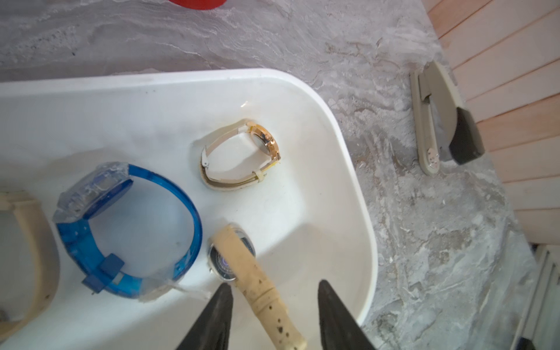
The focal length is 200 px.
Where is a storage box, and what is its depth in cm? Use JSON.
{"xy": [318, 196], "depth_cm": 16.1}
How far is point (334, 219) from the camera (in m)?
0.15
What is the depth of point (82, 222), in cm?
10.6
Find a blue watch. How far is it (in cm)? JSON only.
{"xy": [90, 194], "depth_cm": 10.2}
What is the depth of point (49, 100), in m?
0.08
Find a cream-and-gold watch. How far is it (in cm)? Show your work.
Position in the image: (266, 145)
Edges: (200, 171), (276, 143)
Size in the image = √((276 − 200)² + (171 − 143)²) = 81 px
Actual size ≈ 6.1 cm
Depth = focal length × actual size ÷ size in the image = 200 × 6.1 ÷ 81 = 15.1 cm
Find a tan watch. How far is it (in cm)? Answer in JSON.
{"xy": [242, 263], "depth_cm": 12.9}
